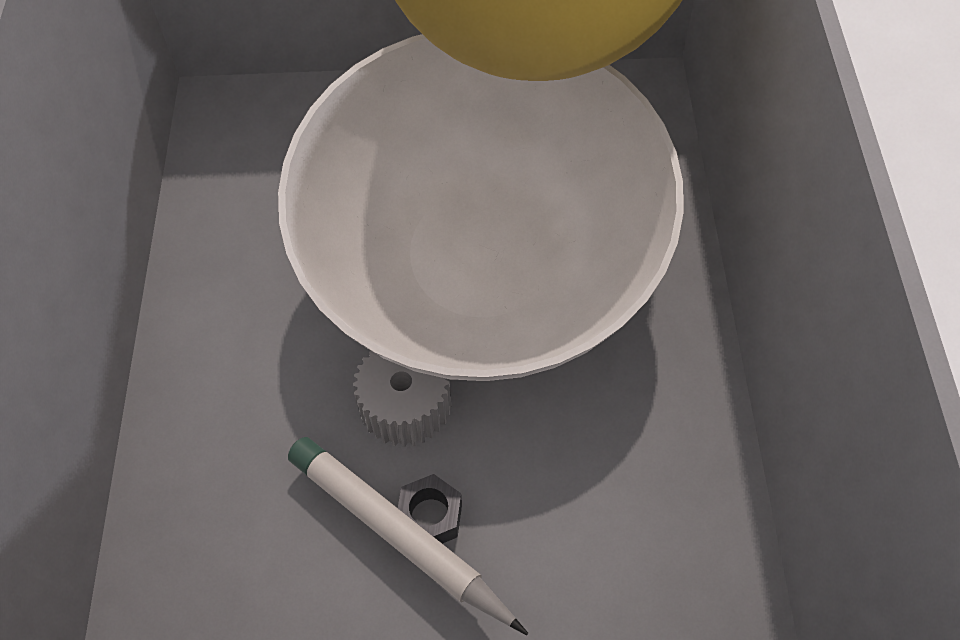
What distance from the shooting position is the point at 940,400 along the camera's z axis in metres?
0.266

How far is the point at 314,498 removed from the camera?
431mm

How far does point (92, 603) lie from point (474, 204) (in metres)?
0.246

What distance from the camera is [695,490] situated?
1.410 feet

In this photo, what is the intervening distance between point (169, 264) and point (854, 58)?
0.398 m

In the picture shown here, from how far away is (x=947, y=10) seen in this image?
58.6 cm

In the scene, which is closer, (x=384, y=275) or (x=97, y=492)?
(x=97, y=492)

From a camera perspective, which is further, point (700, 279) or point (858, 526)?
point (700, 279)

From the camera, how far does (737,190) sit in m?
0.459

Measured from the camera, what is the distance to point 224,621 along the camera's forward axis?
0.404 metres

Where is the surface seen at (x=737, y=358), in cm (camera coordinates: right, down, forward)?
(12.1, 1.8, 46.3)

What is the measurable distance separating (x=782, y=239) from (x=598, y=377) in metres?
0.109

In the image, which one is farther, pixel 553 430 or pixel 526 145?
pixel 526 145

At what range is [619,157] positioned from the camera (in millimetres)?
457

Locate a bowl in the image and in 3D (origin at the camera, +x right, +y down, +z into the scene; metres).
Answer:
[478, 211], at (-0.001, -0.053, 0.481)

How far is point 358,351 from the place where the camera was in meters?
0.469

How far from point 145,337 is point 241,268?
5.7 centimetres

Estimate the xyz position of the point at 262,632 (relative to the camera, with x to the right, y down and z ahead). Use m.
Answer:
(-0.089, 0.127, 0.402)

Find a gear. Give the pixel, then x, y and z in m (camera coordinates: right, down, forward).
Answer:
(400, 401), at (-0.035, 0.035, 0.429)
